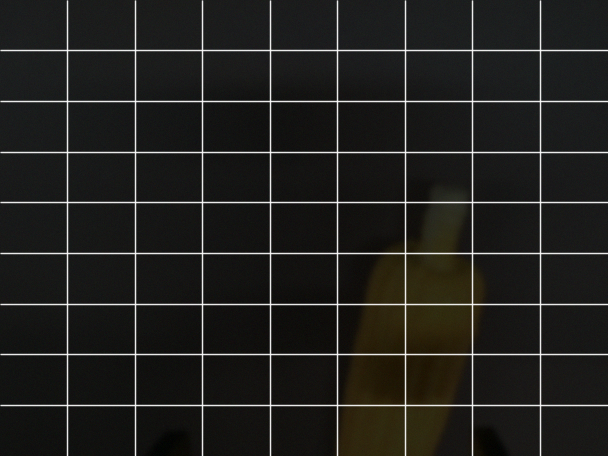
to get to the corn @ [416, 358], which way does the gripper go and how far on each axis right 32 mm, up 19 mm, forward 24 mm
